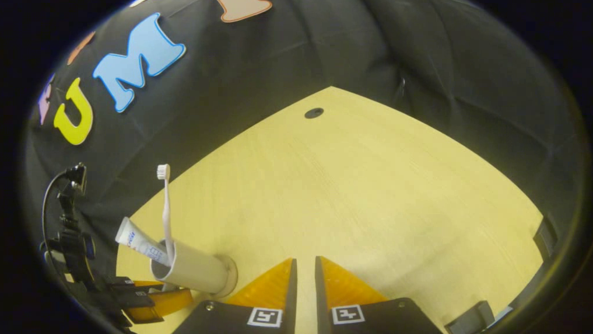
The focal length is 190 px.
> Depth estimate for the tube seen at (136, 240), please. Roughly is fine.
About 134 mm
> Let me know the depth of the cup seen at (195, 270). Roughly is fine.
About 181 mm
> What distance separates the point at (293, 112) from the camera? Roughly is fine.
About 543 mm
> depth check: the point at (168, 145) vs the yellow wooden table seen at (365, 199), which is farther
The point at (168, 145)
> Work out how far the round coaster seen at (231, 275) is from the camera's viewpoint. Roughly is fine.
About 238 mm
> Relative to the camera, is the point at (361, 58) nearer than the point at (185, 86)?
No
